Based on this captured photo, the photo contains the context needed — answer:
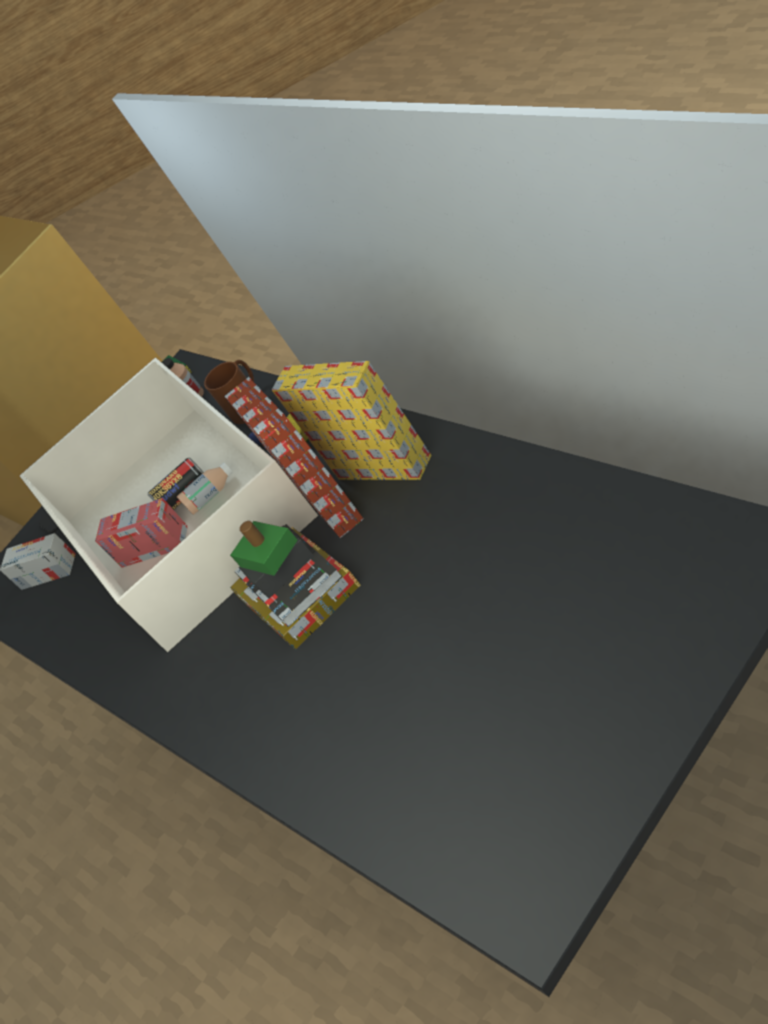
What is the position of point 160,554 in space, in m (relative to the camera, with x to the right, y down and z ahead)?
(-0.472, 0.090, 2.764)

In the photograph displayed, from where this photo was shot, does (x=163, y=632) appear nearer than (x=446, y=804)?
No

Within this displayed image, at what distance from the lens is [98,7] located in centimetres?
545.0

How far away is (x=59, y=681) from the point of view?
12.864ft

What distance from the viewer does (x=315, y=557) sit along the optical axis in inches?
95.86

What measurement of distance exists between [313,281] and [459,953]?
155.1cm

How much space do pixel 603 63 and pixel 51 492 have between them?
110.58 inches

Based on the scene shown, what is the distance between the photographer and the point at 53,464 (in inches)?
115.36

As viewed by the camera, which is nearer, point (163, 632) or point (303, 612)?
point (303, 612)

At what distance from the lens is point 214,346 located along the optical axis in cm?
471.3

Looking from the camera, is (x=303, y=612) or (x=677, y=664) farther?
(x=303, y=612)

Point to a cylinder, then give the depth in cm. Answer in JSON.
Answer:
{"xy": [251, 533], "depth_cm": 236.3}

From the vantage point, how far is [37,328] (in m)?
3.778

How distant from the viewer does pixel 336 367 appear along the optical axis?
2430 mm

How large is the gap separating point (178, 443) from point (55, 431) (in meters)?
1.033

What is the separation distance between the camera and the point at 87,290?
3.859 meters

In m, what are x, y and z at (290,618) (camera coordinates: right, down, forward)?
(-0.170, 0.194, 2.381)

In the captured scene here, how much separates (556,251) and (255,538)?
75.5cm
